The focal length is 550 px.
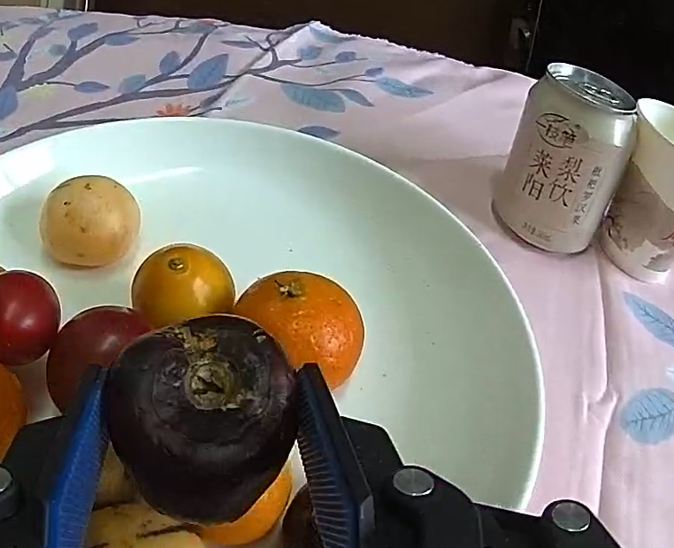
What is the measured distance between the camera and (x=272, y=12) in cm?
95.8

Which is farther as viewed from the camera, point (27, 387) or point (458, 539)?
point (27, 387)

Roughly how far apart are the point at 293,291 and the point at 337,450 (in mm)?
89

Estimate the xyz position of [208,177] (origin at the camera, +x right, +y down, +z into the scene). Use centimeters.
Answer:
(-6.2, -4.7, 25.9)

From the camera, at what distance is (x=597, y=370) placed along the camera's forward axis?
231 mm

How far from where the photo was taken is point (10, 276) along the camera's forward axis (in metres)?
0.145

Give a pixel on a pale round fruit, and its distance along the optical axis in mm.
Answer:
(88,220), 197 mm

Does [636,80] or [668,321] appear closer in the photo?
[668,321]

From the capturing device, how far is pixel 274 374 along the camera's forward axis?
112 millimetres

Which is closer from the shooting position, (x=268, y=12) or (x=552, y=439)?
(x=552, y=439)

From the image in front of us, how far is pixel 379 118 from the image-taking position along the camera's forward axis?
1.191 feet

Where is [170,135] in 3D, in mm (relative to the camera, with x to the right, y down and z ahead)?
(-82, -69, 256)

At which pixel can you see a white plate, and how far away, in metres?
[449, 257], 0.229 metres

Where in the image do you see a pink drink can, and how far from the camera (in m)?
(564, 160), 0.256 m

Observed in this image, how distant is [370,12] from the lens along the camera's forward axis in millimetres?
943

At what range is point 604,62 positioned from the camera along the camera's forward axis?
2.794 feet

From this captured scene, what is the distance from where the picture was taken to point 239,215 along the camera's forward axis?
0.253 meters

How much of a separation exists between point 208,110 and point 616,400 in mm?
291

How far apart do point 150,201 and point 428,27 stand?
86.3 centimetres

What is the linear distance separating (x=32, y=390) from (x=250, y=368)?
0.095 metres
